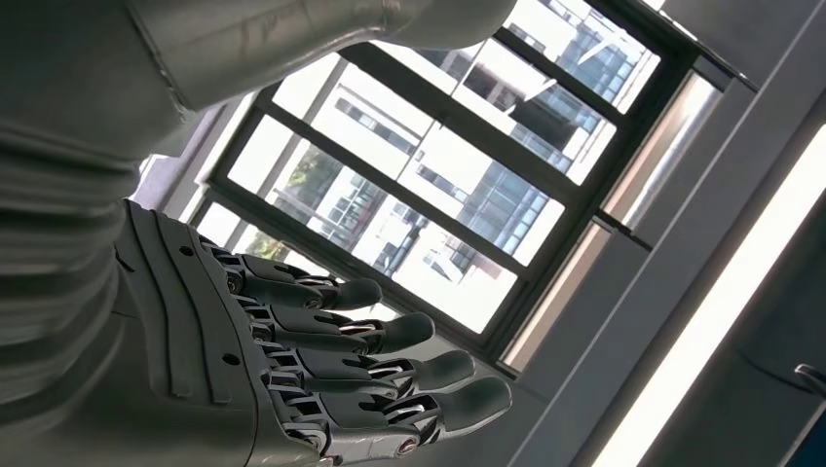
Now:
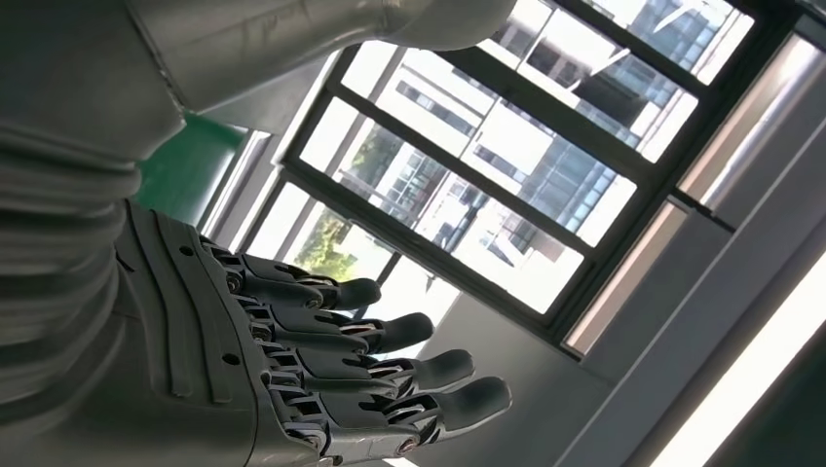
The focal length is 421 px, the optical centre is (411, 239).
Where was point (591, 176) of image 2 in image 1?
[529, 196]
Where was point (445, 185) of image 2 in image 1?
[387, 205]
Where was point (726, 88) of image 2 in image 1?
[638, 118]
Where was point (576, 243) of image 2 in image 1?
[509, 263]
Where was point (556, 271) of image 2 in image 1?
[495, 289]
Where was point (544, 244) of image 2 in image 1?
[484, 262]
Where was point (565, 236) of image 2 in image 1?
[499, 256]
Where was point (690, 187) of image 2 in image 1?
[613, 208]
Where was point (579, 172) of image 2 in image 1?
[517, 192]
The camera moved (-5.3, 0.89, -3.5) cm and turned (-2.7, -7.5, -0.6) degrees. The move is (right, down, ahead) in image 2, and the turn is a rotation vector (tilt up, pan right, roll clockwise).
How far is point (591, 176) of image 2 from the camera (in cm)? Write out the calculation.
In image 1: (529, 196)
Lens distortion: small
Without the rotation = (529, 196) rotated by (2.7, 7.5, 0.6) degrees = (593, 175)
Parallax in x = 593 − 591 = 2 px, too small to triangulate
Depth by eye ≈ 243.2 cm
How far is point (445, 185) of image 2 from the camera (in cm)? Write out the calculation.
In image 1: (387, 205)
Lens distortion: small
Without the rotation = (387, 205) rotated by (2.7, 7.5, 0.6) degrees = (443, 185)
Parallax in x = 443 − 445 = -2 px, too small to triangulate
Depth by eye ≈ 257.7 cm
